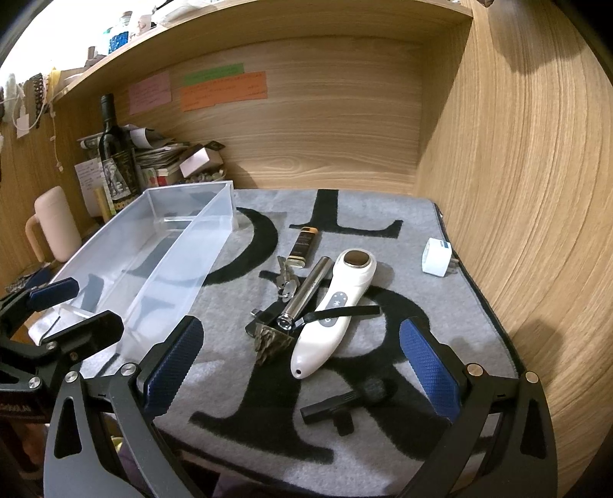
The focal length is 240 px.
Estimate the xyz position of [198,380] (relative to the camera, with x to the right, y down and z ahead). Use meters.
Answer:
(-0.085, 0.105, 0.163)

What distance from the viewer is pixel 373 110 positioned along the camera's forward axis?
1.304ft

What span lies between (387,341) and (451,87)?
1.200ft

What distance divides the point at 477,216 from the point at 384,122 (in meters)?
0.290

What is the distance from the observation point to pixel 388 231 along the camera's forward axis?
1.126 feet

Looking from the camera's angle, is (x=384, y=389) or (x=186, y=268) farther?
(x=186, y=268)

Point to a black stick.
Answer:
(264, 320)

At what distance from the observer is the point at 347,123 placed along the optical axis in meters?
0.424

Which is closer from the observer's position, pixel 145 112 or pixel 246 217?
pixel 246 217

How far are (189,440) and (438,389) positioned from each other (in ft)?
0.542

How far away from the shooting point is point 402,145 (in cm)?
42.8

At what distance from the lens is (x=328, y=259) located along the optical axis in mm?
274

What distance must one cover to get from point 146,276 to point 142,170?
0.945 feet

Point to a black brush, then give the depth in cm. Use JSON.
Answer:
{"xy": [345, 402], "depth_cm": 13.4}

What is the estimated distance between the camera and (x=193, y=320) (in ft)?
0.321

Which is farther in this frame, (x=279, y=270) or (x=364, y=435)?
(x=279, y=270)

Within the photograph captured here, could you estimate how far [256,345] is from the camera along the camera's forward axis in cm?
18.3

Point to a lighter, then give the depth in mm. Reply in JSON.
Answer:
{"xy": [303, 245], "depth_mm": 304}

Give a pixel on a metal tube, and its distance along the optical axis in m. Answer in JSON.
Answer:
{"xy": [307, 293], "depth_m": 0.232}

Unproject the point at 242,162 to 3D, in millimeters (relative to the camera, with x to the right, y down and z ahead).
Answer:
(-132, -209, 503)

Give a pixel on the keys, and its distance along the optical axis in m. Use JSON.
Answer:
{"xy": [286, 282], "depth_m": 0.252}

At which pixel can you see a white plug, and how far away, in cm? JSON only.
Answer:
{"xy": [437, 261], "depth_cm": 24.7}

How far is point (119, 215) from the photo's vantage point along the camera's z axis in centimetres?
26.8
